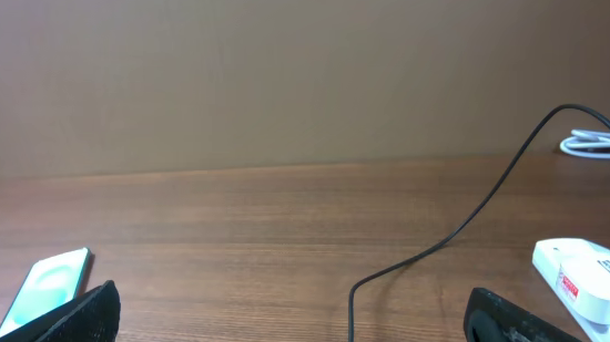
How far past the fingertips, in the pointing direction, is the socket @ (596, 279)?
150 millimetres more.
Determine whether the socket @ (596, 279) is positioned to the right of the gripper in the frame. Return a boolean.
true
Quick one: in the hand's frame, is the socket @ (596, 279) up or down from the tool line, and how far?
Move 122 millimetres down.
